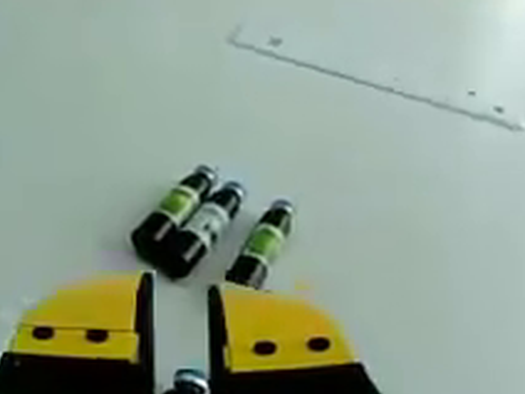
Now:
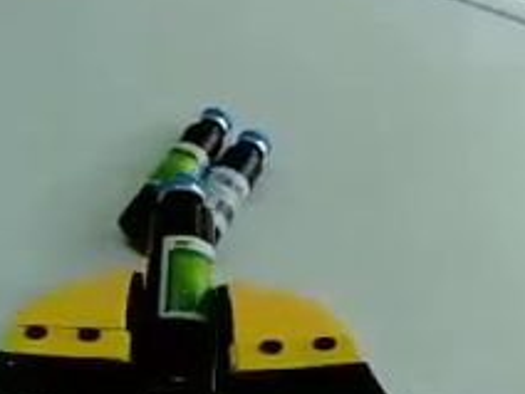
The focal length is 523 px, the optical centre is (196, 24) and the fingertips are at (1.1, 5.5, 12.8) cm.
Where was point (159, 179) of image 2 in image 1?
[165, 210]
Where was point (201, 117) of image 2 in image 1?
[195, 171]
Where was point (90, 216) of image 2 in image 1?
[105, 233]
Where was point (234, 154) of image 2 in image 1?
[219, 196]
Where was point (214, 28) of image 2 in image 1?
[209, 114]
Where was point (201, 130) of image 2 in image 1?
[195, 179]
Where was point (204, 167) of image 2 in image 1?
[196, 204]
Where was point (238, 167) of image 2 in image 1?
[222, 204]
